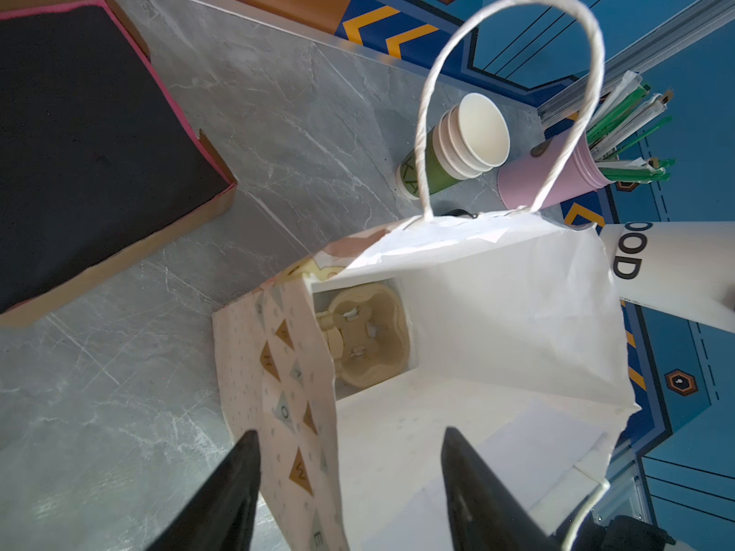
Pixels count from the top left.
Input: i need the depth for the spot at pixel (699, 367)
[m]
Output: Estimated at 0.618 m.
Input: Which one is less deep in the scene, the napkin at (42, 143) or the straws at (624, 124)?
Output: That's the napkin.
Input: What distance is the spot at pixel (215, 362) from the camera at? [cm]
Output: The depth is 31.4 cm.
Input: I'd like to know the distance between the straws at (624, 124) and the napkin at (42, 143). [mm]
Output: That's roughly 713 mm.
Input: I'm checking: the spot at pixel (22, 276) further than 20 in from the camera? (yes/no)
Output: no
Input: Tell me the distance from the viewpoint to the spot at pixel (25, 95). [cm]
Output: Roughly 23.5 cm.
